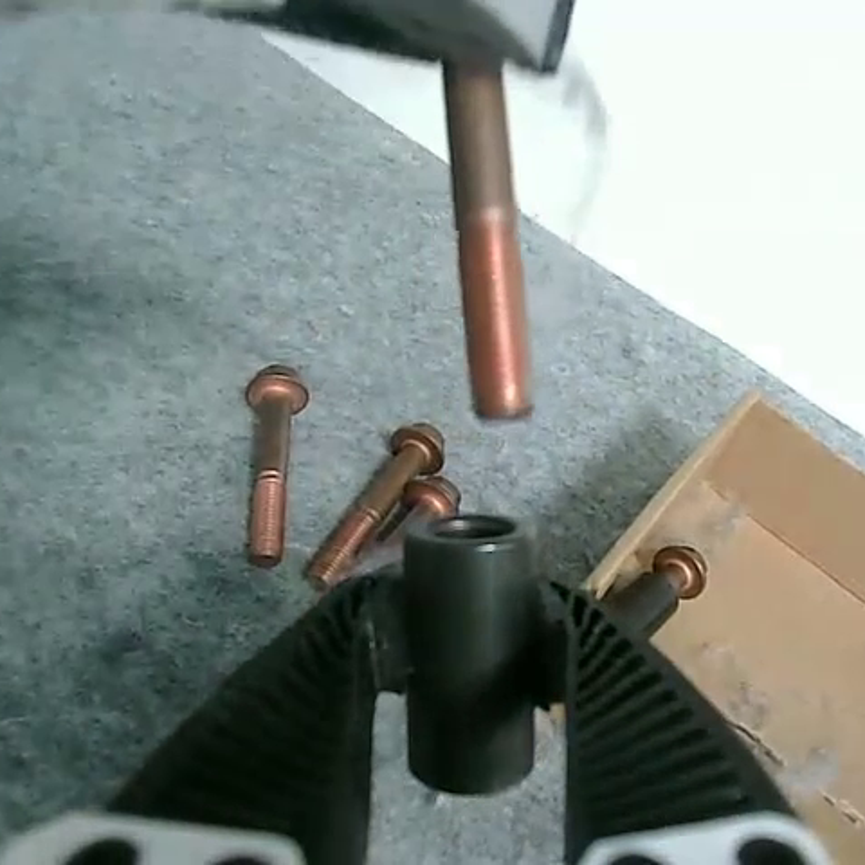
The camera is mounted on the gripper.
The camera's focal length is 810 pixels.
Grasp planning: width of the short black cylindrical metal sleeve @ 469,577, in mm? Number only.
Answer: 17
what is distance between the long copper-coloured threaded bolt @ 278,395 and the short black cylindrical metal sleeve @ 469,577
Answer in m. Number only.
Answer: 0.187
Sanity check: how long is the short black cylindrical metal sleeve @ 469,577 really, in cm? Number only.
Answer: 3.9
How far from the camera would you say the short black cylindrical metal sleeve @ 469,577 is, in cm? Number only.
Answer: 11.0
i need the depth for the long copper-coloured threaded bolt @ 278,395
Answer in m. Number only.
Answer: 0.278
